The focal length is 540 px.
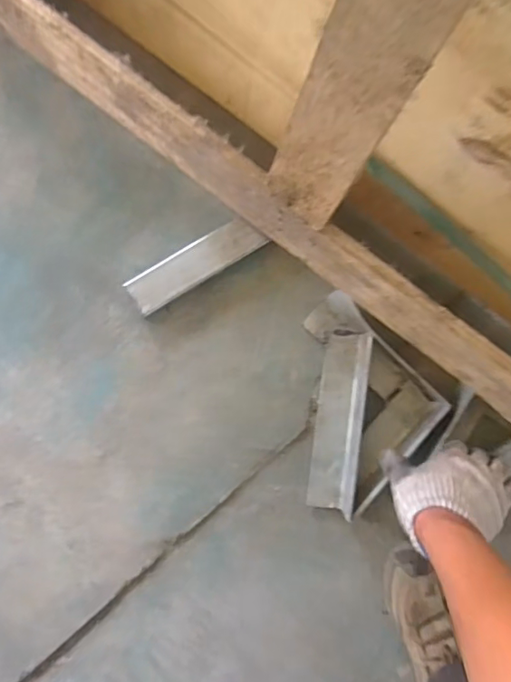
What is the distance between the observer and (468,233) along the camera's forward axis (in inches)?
23.98

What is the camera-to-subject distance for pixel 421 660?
2.194 feet

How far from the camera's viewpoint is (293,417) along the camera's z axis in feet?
2.37

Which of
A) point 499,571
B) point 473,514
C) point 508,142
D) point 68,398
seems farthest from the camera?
point 68,398

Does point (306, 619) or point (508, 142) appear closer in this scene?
point (508, 142)

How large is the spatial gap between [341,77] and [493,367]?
36.6 cm

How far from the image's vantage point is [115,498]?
0.70m

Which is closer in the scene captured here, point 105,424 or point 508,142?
point 508,142

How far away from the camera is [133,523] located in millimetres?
706

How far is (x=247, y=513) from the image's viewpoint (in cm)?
71.7

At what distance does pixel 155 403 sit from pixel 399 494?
1.057ft

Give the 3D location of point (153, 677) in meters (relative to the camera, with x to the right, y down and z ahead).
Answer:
(-0.129, 0.426, 0.720)

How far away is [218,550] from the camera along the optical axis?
2.346ft

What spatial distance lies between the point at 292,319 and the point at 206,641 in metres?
0.43

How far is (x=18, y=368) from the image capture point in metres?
0.71

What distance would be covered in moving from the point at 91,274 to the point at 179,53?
0.31 m

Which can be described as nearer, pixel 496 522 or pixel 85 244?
pixel 496 522

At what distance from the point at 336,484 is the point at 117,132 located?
54.6 centimetres

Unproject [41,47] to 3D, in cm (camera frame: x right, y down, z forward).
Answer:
(-25.8, -35.4, 64.0)

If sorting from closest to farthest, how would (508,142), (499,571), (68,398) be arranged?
(499,571) → (508,142) → (68,398)

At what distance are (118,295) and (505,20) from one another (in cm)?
51.9

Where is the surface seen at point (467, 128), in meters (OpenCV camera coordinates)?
(0.208, -0.209, 0.509)

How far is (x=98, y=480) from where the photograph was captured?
702mm
